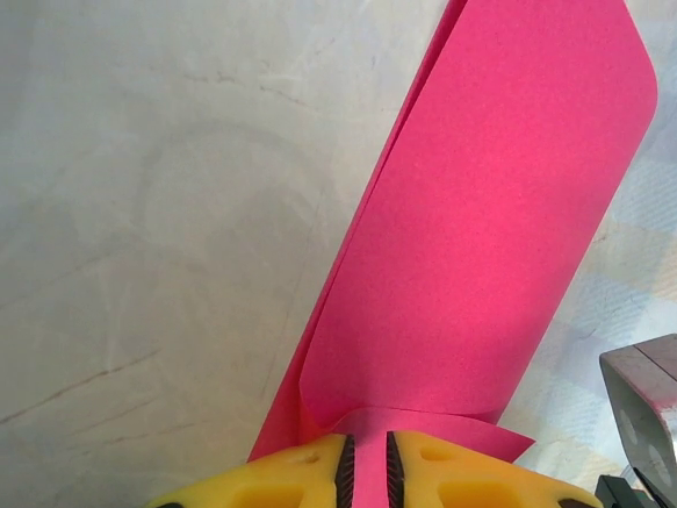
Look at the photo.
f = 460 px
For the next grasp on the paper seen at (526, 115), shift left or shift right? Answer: right
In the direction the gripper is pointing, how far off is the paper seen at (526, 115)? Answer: ~3 centimetres
